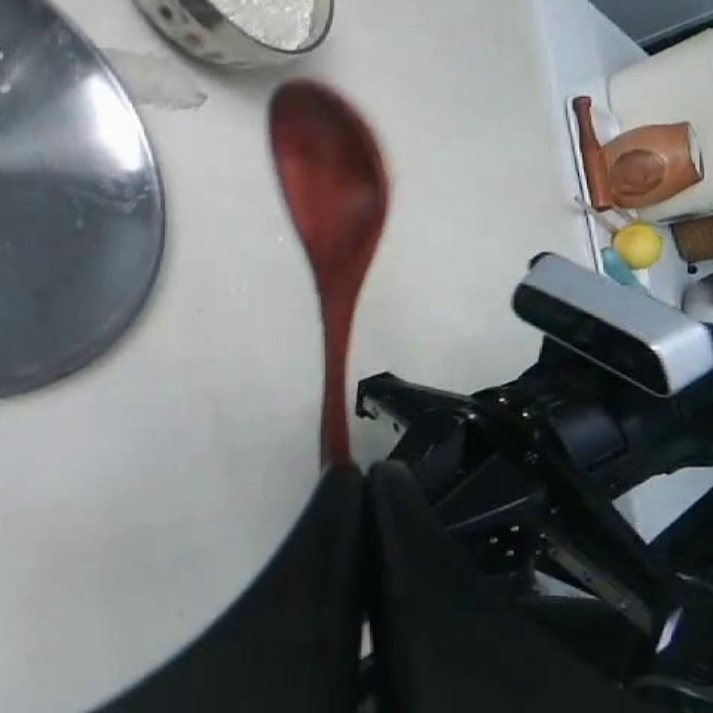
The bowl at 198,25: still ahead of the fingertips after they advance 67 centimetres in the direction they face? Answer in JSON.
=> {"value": false}
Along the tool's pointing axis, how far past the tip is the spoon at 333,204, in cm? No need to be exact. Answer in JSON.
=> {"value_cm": 41}
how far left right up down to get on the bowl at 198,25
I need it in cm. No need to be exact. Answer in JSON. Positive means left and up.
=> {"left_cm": 8, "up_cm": 8}
